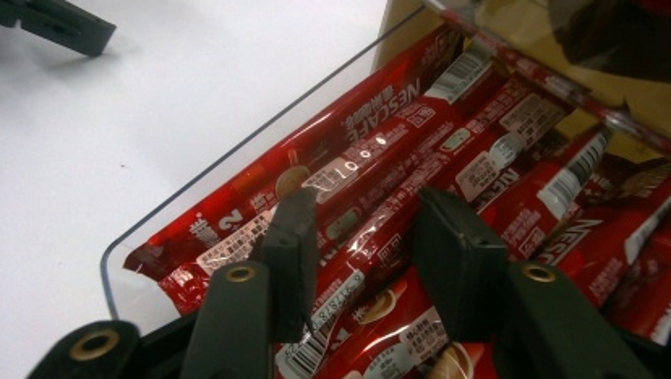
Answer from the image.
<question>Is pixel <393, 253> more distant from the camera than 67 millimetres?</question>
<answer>yes</answer>
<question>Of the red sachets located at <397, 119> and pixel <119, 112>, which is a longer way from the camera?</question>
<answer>pixel <119, 112></answer>
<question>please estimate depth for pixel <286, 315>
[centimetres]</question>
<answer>6.8 centimetres</answer>
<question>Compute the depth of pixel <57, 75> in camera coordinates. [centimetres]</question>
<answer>20.5 centimetres</answer>
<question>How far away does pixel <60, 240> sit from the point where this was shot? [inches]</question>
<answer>6.0 inches</answer>
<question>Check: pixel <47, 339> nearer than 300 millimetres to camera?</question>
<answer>yes</answer>
